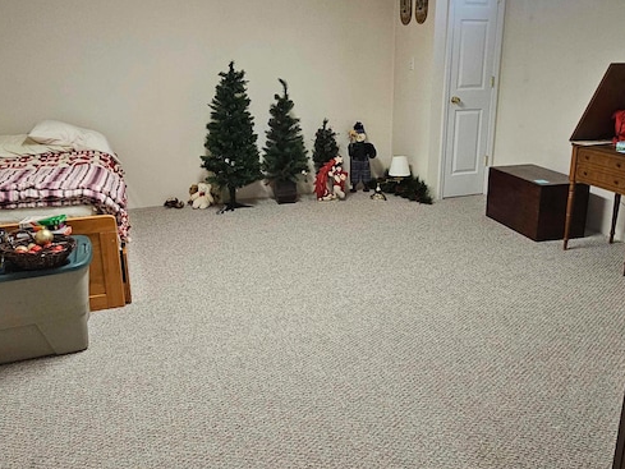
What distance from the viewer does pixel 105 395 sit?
7.69 feet

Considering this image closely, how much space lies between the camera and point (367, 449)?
2.03 metres

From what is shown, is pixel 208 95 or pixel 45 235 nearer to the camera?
pixel 45 235

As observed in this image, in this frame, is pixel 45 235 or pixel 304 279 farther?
pixel 304 279

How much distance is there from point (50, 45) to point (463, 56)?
11.4 ft

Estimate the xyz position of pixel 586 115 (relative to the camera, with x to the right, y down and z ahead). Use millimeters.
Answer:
(1751, -762, 3623)

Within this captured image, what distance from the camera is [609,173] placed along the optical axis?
346 centimetres

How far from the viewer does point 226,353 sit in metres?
2.66

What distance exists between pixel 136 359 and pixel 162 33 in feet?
10.5

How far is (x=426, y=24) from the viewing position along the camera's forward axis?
4.89m

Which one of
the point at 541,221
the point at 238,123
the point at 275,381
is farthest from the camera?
the point at 238,123

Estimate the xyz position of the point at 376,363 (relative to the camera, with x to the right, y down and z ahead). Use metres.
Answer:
(0.28, 0.57, 2.56)

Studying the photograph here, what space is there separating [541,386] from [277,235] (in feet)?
7.77

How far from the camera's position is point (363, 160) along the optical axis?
5.48 metres

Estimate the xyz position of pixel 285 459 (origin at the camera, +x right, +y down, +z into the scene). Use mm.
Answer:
(-92, 771, 1988)

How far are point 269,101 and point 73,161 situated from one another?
1.96m

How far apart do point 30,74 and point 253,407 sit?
3.67 meters

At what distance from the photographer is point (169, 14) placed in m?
4.78

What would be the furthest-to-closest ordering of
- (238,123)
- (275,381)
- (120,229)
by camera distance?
(238,123)
(120,229)
(275,381)

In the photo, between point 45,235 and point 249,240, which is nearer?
point 45,235

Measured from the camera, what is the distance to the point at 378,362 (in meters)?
2.57

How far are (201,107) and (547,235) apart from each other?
3.08m

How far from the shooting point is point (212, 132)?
4870 mm
